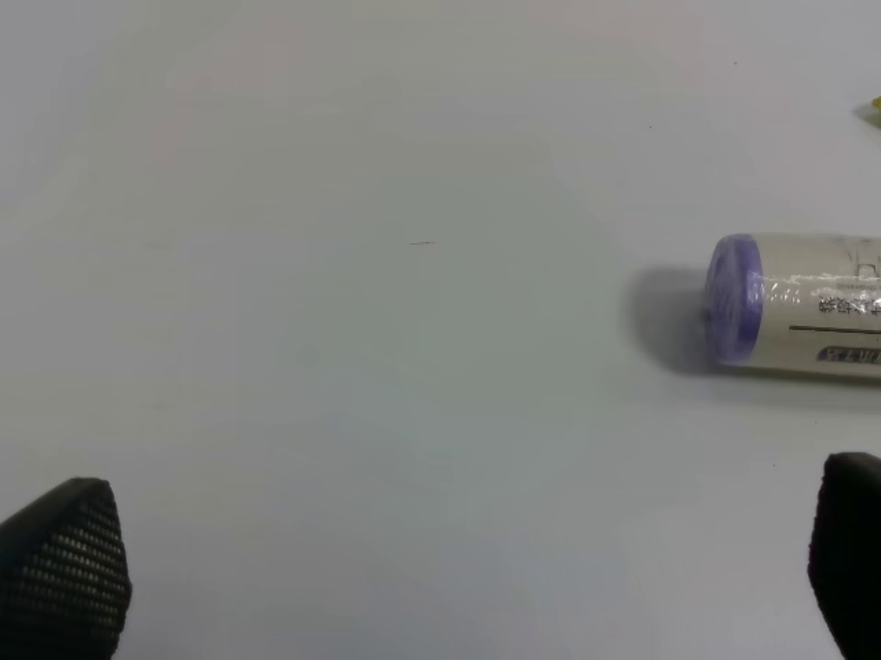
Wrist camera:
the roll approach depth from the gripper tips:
0.234 metres
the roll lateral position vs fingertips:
Right: 0.150 metres
